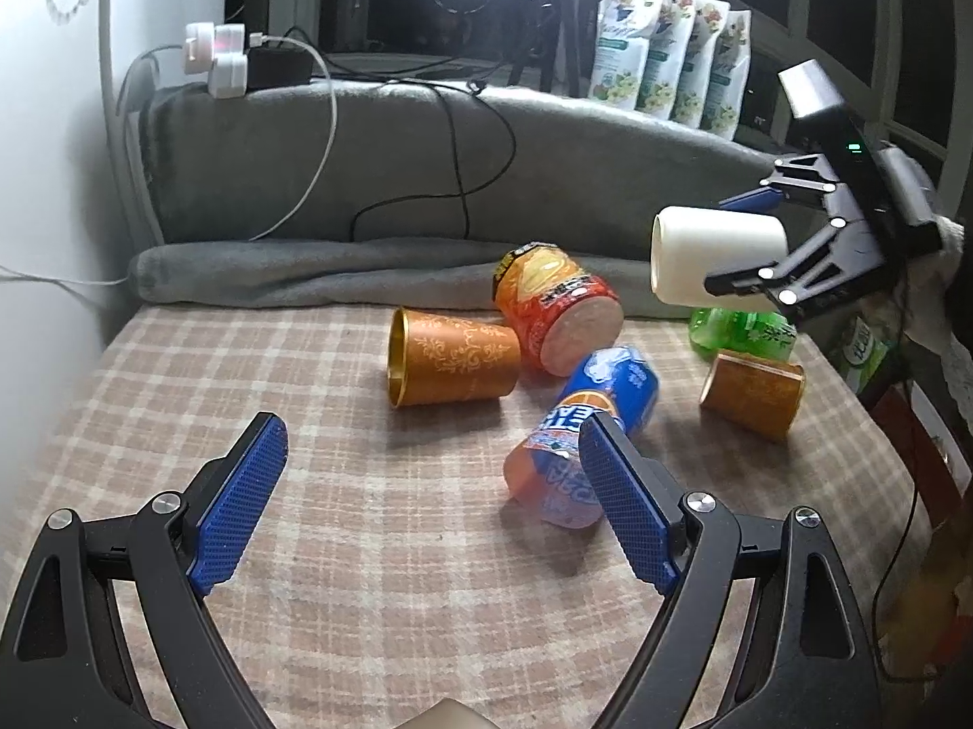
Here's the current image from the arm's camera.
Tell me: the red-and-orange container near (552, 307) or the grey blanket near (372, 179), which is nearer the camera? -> The red-and-orange container
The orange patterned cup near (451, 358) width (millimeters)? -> ~58 millimeters
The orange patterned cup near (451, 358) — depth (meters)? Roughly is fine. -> ~0.27 meters
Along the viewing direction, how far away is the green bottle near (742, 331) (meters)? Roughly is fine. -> ~0.33 meters
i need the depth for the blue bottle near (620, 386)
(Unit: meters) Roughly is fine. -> ~0.24 meters
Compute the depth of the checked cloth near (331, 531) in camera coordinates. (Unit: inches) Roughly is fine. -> ~8 inches
